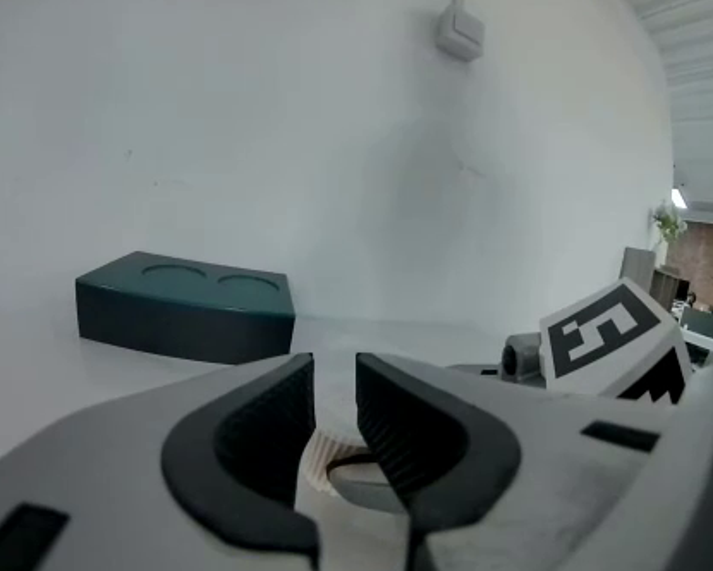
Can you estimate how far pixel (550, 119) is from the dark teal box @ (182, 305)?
I'd say 0.838 m.
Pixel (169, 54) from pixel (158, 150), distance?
About 0.159 m.
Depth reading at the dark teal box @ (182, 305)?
The camera is 0.236 m from the dark teal box @ (182, 305).
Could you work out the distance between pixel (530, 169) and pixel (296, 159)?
I get 0.527 m.
